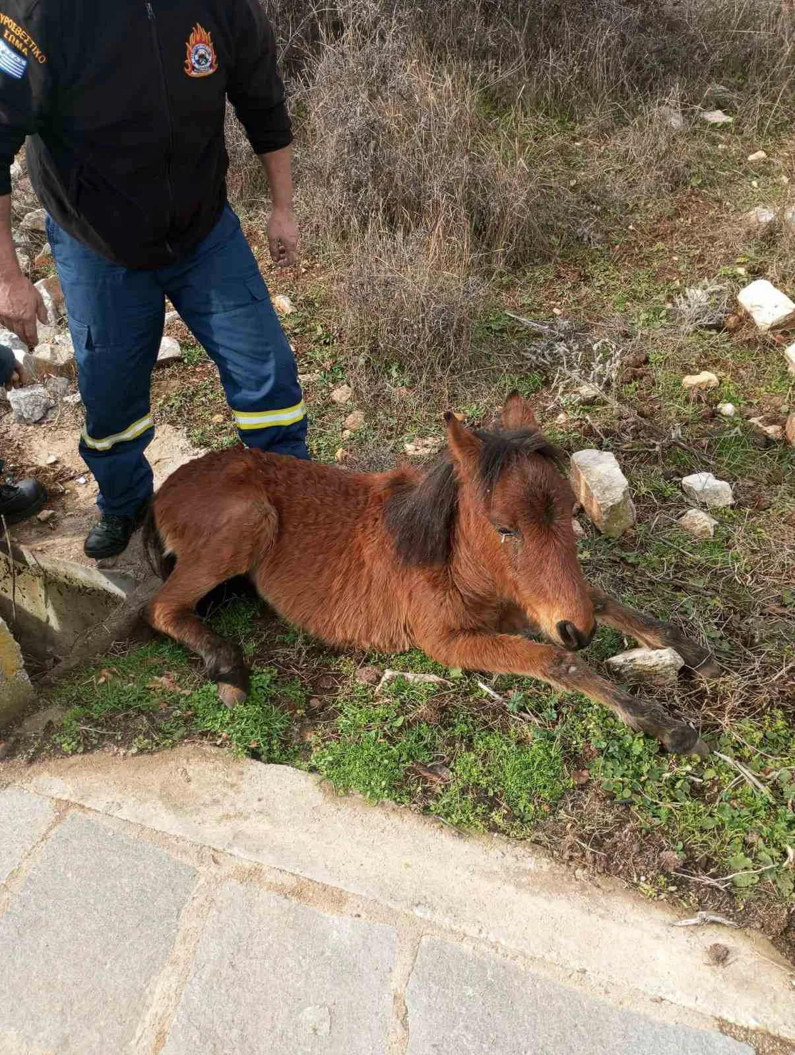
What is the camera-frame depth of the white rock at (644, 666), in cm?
321.3
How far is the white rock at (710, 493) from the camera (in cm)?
419.5
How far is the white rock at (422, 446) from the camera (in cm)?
484.8
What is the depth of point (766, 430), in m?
4.648
